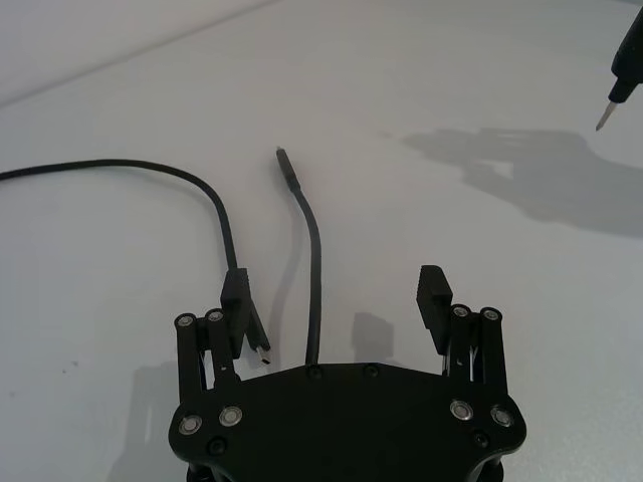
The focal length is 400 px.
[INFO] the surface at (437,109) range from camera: 334 mm
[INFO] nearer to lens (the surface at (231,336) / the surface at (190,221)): The surface at (231,336)
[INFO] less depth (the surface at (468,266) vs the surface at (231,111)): The surface at (468,266)
